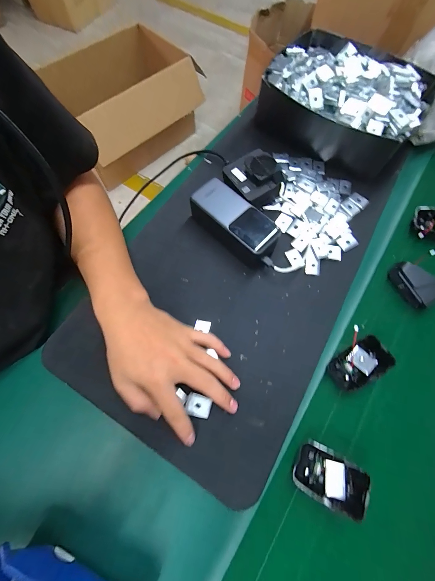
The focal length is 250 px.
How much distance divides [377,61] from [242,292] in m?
0.461

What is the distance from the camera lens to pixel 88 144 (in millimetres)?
276

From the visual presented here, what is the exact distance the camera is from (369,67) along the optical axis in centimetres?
40.2

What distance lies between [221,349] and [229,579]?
0.223 meters

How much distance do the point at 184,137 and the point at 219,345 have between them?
1.326m

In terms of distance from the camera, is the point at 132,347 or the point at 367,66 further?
the point at 367,66

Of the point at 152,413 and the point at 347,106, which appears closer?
the point at 152,413

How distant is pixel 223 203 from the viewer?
334 millimetres

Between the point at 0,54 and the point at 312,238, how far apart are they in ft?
1.197

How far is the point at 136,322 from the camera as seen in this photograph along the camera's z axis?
10.89 inches

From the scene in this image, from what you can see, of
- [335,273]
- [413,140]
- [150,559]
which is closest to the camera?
[150,559]

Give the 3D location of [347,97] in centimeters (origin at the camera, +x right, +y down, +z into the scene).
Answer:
(20.1, -29.7, 36.0)

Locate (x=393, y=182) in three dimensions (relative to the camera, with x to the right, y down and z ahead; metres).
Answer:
(0.298, -0.183, 0.401)

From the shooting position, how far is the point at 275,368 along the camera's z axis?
314mm

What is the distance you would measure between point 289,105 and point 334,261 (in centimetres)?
25.4

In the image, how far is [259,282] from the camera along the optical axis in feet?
1.151

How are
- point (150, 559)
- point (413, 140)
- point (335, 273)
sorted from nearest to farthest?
point (150, 559)
point (335, 273)
point (413, 140)

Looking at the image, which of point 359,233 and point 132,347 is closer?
point 132,347

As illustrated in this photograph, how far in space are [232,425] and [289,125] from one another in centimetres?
45.5

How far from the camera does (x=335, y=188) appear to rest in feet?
1.293

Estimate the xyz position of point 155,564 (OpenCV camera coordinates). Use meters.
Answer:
(-0.058, 0.264, 0.264)

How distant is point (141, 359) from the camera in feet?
0.884

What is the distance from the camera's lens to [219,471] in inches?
11.01
